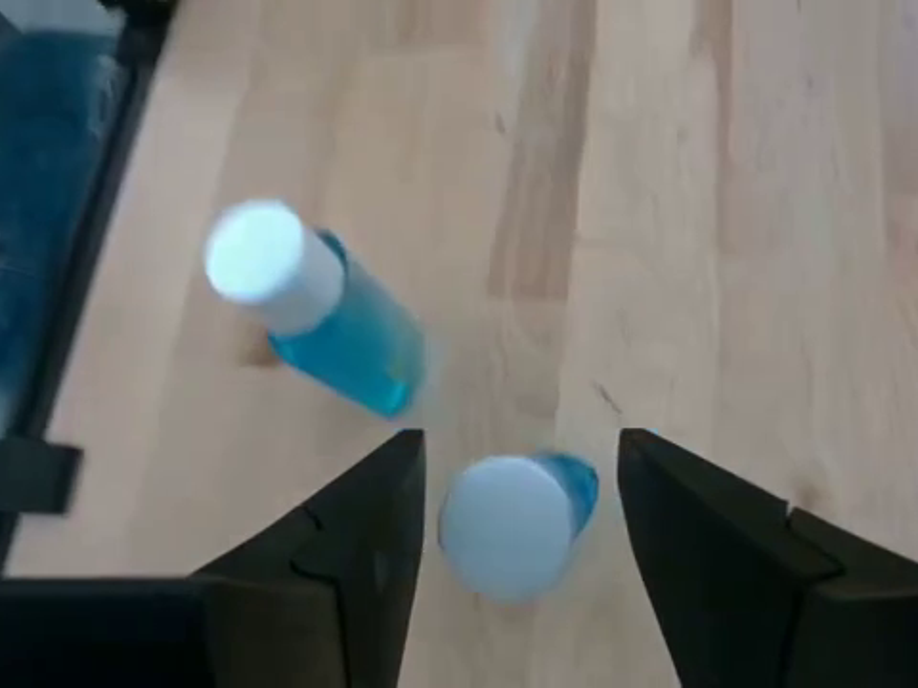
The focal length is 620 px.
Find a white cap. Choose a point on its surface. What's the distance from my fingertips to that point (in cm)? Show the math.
Where the fingertips would meet: pixel (521, 453), depth ≈ 10.9 cm
White cap: pixel (274, 268), depth ≈ 12.5 cm
Ahead = object depth - fingertip depth = 12.5 - 10.9 = 1.6 cm
Right of the fingertips ≈ -4.8 cm
Down from the fingertips ≈ -3.5 cm
Straight-line distance = sqrt(ahead^2 + right^2 + down^2) = sqrt(1.6^2 + (-4.8)^2 + (-3.5)^2) = 6.2 cm
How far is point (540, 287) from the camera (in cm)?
21.3
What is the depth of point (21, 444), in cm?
22.9
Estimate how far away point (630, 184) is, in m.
0.216
